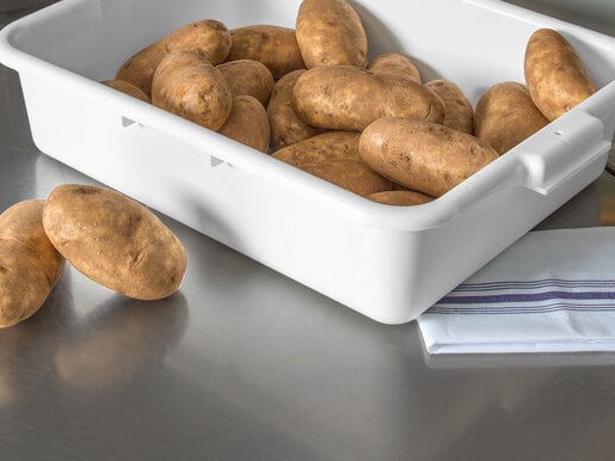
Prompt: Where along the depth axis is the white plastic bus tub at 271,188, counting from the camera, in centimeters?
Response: The camera is 136.3 centimeters from the white plastic bus tub at 271,188.

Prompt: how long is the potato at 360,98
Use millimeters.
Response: I'd say 123 millimeters.

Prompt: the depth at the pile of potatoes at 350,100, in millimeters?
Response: Depth: 1503 millimeters.

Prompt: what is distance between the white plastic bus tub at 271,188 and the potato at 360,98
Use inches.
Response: Just about 6.7 inches.

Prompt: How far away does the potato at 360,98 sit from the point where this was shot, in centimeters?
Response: Roughly 150.3 centimeters from the viewpoint.

